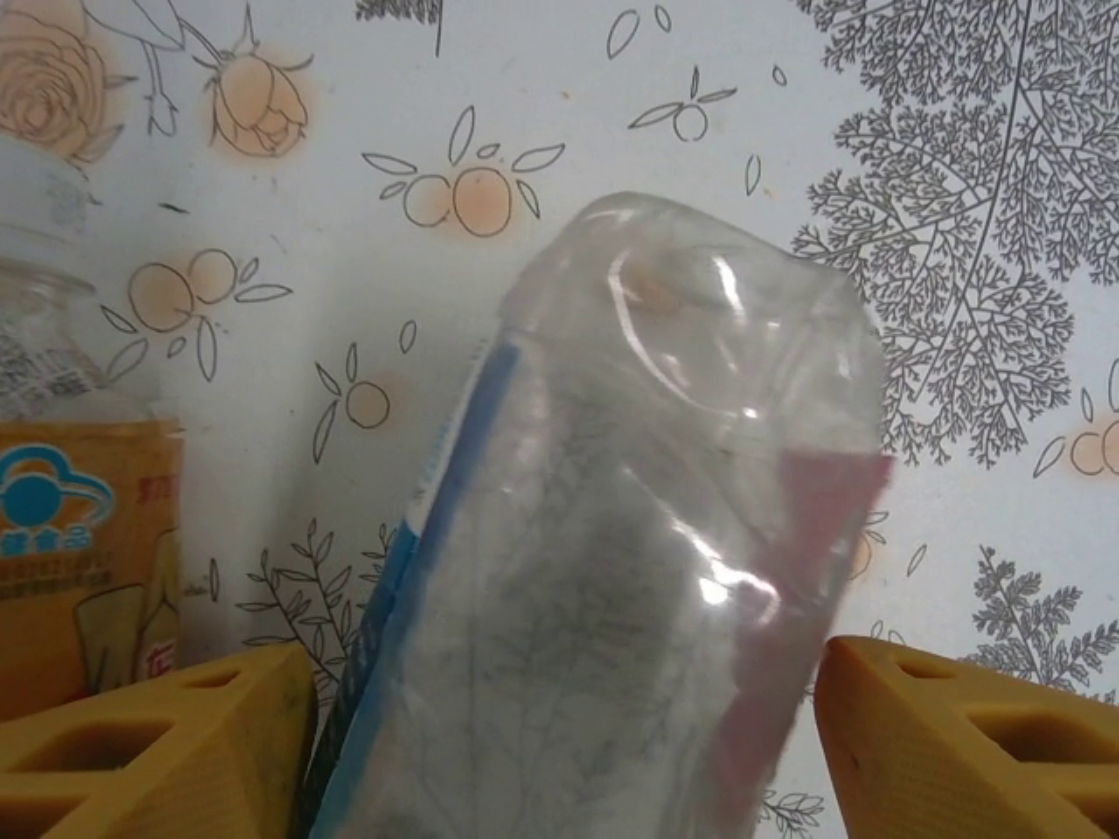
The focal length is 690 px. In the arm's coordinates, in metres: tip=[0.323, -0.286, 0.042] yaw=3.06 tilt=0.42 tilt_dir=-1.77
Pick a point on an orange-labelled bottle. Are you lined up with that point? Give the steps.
Orange-labelled bottle: at (79, 544)
Where the gripper would land: (556, 603)
Offset right in the image ≈ -0.060 m
Offset up in the image ≈ 0.020 m
Image right, in the arm's axes = (cos(yaw), sin(yaw)) = (cos(3.06), sin(3.06)) = (-0.997, 0.082)
Image up, in the arm's axes = (-sin(yaw), cos(yaw)) = (-0.082, -0.997)
Move = offset right × image right + offset up × image up = -0.060 × (-0.997, 0.082) + 0.020 × (-0.082, -0.997) = (0.058, -0.025) m
Target = tip + move = (0.323, -0.286) + (0.058, -0.025) = (0.381, -0.311) m
Length of the move = √(0.058² + (-0.025)²) = 0.063 m
Lined up (within 0.02 m)? 0.063 ≥ 0.02, so no
